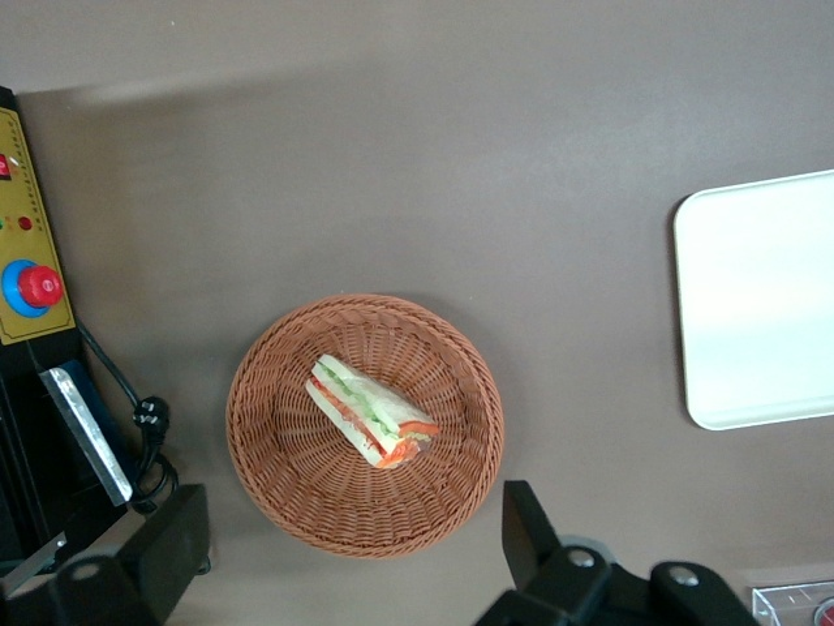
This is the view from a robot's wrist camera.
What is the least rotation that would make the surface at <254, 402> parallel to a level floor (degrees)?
61°

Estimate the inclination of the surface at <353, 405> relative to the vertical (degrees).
44°

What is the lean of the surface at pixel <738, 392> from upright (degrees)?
90°

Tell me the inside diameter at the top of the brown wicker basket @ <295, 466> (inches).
10 inches

